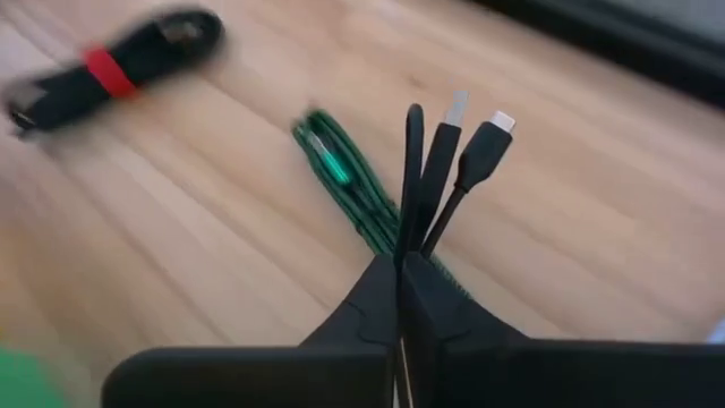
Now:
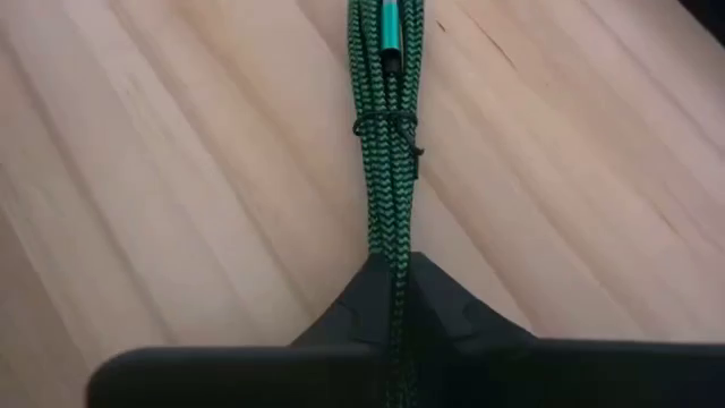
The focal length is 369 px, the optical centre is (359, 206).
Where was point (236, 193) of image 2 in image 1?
[310, 292]
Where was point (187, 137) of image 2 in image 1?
[265, 264]
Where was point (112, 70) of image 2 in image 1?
[203, 234]
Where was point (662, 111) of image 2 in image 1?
[592, 134]
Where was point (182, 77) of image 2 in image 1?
[250, 223]
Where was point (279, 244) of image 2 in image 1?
hidden
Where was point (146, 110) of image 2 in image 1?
[233, 254]
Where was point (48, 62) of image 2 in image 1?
[162, 243]
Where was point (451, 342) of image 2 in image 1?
on the gripper
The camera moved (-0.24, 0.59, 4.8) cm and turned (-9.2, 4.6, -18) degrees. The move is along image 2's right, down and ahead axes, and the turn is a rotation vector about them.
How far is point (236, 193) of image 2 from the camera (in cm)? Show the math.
Same point in image 1: (310, 292)
Lens distortion: small
With the camera's turn undone = (310, 292) rotated by (9.2, -4.6, 18) degrees = (266, 209)
Shift in x = 266 − 236 = 30 px
Pixels from centre = 266 − 359 = -93 px
Depth = (focal length × move right − pixels from centre × move ahead) ÷ shift = (369 × (-0.24) − (-93) × 4.8) ÷ 30 = (-88.56 − (-446.4)) ÷ 30 = 357.84 ÷ 30 = 11.9 cm
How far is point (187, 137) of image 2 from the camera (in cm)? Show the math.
Same point in image 1: (265, 264)
Lens distortion: small
With the camera's turn undone = (265, 264) rotated by (9.2, -4.6, 18) degrees = (229, 169)
Shift in x = 229 − 187 = 42 px
Pixels from centre = 229 − 359 = -130 px
Depth = (focal length × move right − pixels from centre × move ahead) ÷ shift = (369 × (-0.24) − (-130) × 4.8) ÷ 42 = (-88.56 − (-624)) ÷ 42 = 535.44 ÷ 42 = 12.7 cm
